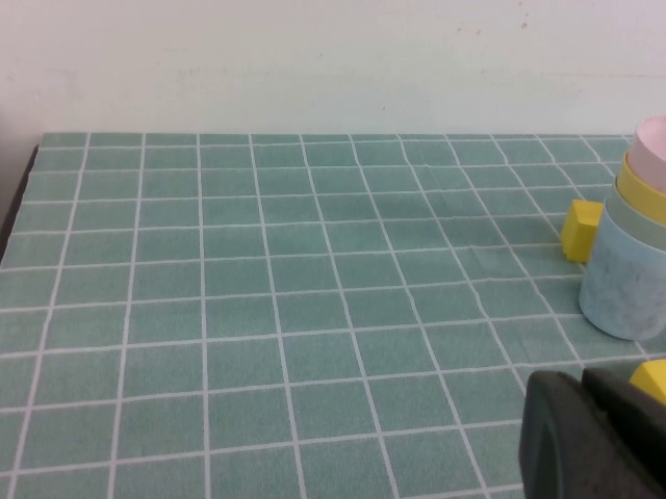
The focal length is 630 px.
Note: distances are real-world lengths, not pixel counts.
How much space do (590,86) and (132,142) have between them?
0.452m

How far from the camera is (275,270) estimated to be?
45.9 centimetres

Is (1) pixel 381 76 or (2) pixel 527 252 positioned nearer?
(2) pixel 527 252

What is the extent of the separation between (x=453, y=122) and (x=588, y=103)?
14.3 centimetres

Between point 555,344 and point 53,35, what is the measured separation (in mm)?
466

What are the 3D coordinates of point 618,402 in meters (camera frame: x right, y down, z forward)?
(0.044, 0.023, 0.099)

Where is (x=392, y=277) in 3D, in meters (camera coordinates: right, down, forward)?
(0.042, 0.015, 0.465)

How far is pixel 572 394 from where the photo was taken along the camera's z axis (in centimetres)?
10.1

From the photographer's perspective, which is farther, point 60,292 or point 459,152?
point 459,152

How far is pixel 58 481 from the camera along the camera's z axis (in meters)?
0.319

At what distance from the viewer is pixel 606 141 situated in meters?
0.665

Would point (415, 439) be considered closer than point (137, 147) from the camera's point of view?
Yes

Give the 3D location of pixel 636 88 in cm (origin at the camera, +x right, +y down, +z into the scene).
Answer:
(30.8, -17.3, 65.5)

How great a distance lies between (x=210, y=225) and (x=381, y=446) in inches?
9.03

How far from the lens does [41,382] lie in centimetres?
36.5

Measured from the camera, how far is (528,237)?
519mm

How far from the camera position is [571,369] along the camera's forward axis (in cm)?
40.9

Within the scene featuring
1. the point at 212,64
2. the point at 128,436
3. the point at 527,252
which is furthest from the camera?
the point at 212,64

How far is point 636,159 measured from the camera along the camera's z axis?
0.371 meters

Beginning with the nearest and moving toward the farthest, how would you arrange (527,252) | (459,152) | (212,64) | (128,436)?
1. (128,436)
2. (527,252)
3. (212,64)
4. (459,152)

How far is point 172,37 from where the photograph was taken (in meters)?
0.548

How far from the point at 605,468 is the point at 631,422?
17 mm
